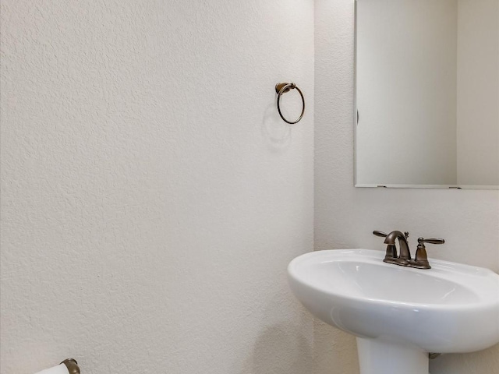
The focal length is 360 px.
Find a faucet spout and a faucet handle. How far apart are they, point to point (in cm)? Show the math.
Faucet spout: pixel (401, 243), depth ≈ 109.0 cm
Faucet handle: pixel (422, 252), depth ≈ 106.0 cm
Gap across the image ≈ 5.7 cm
Depth gap = 109.0 - 106.0 = 3.0 cm
Distance = √(gap across the image² + depth gap²) = √(5.7² + 3.0²) = 6.4 cm
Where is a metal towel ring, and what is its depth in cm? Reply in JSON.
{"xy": [284, 90], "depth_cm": 121.3}
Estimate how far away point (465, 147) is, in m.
1.077
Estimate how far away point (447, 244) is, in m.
1.088
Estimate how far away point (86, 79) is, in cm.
79.9
